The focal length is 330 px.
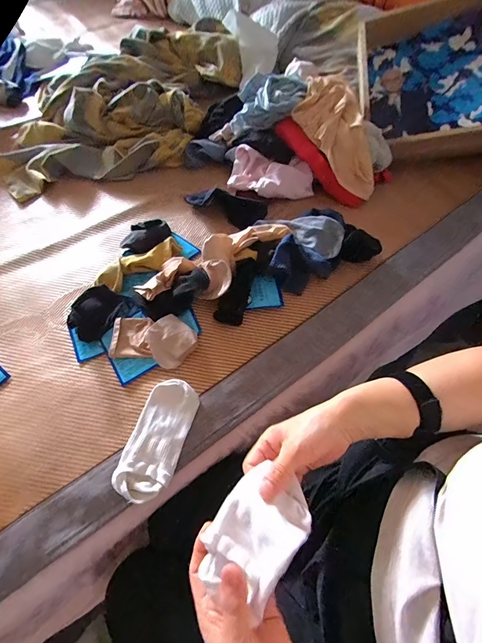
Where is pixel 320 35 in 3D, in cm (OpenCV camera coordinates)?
(22.1, -79.6, 91.5)

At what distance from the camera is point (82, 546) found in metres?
0.428

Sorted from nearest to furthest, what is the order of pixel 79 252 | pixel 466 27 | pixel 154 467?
pixel 154 467, pixel 79 252, pixel 466 27

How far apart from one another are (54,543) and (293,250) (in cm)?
54.5

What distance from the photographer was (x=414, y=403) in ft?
1.179

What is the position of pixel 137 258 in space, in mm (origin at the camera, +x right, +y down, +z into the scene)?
(-186, -113, 588)

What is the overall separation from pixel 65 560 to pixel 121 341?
0.975ft

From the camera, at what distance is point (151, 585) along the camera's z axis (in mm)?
495

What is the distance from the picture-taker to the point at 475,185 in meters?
0.813

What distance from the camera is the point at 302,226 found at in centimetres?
62.1

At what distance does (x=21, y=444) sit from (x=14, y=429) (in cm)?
2.7

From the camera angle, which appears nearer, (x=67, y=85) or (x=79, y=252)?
(x=79, y=252)

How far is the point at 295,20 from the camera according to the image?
2.972ft

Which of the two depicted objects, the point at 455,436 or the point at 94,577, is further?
the point at 94,577

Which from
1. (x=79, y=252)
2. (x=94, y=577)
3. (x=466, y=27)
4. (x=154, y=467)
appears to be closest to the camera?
(x=154, y=467)

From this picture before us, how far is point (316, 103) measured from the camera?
0.666 m

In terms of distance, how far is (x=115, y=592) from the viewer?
0.477 metres

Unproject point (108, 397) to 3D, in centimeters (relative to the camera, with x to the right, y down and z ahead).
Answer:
(-20.2, 11.5, 50.2)

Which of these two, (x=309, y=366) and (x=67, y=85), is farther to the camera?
(x=67, y=85)

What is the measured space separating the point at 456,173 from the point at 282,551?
34.32 inches

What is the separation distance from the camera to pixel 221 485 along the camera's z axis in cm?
57.7

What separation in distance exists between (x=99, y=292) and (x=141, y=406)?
0.205 metres

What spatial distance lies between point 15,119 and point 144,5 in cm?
77.3
